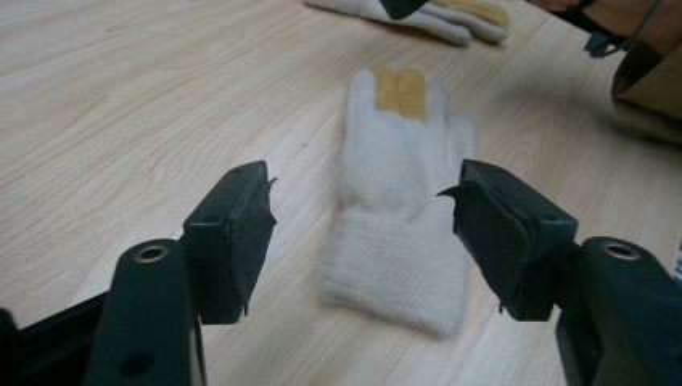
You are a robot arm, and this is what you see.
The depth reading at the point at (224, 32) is 29cm.
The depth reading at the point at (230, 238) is 8cm.
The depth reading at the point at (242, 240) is 8cm.
